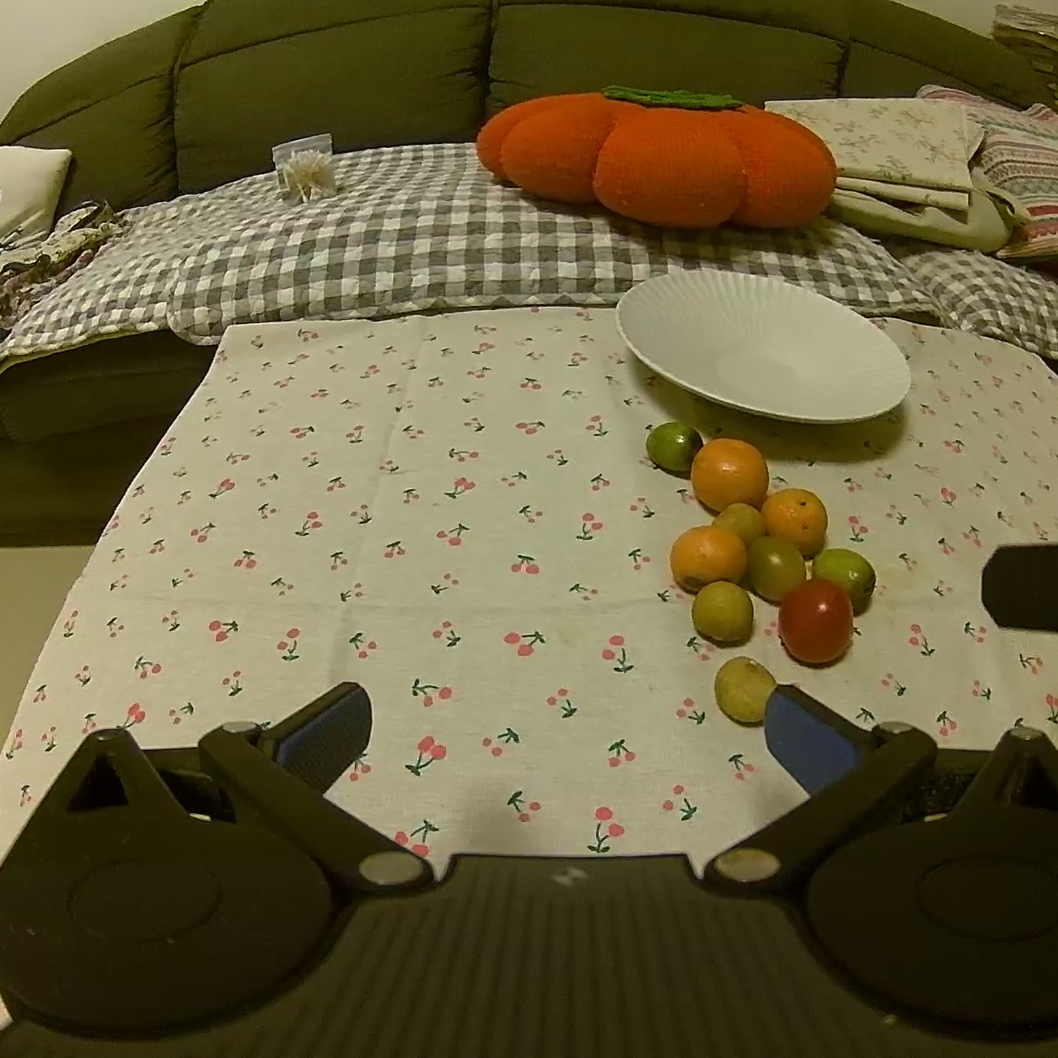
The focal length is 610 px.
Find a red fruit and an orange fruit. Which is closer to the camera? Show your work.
Red fruit: at (818, 608), depth ≈ 24.2 cm
Orange fruit: at (727, 472), depth ≈ 29.9 cm
Depths: 24.2 < 29.9
Answer: red fruit
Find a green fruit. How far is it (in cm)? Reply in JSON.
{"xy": [845, 567], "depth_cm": 26.5}
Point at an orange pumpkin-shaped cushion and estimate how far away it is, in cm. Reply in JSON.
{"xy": [673, 159], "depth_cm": 41.2}
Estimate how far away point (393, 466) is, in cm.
34.1
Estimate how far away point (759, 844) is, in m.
0.064
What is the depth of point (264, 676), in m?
0.246
